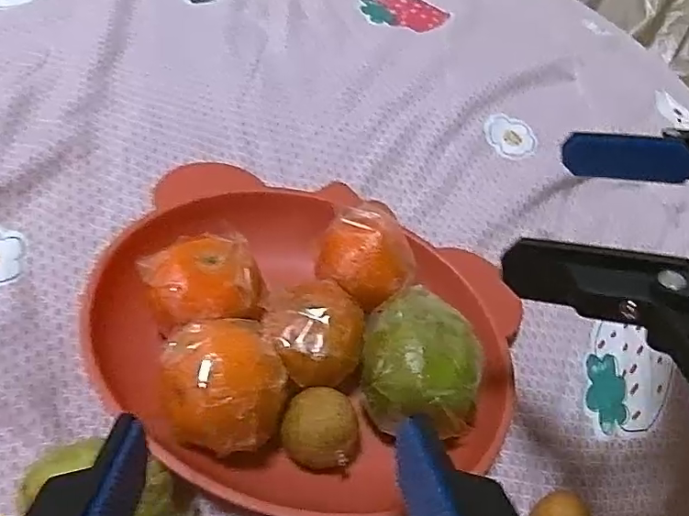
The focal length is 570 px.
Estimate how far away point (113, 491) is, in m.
0.091
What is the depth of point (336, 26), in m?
0.333
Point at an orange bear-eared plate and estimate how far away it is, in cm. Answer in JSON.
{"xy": [124, 340], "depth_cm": 19.1}
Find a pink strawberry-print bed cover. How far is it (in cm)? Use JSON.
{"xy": [179, 74], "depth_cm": 28.0}
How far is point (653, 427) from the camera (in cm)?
20.6
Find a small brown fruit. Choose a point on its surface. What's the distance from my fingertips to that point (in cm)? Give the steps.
Where the fingertips would meet: pixel (267, 439), depth ≈ 13.1 cm
Small brown fruit: pixel (318, 429), depth ≈ 17.3 cm
Ahead = object depth - fingertip depth = 17.3 - 13.1 = 4.2 cm
Right of the fingertips ≈ 1.6 cm
Down from the fingertips ≈ 0.8 cm
Distance = √(ahead² + right² + down²) = √(4.2² + 1.6² + 0.8²) = 4.6 cm
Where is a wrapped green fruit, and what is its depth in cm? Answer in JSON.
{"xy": [419, 363], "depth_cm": 17.6}
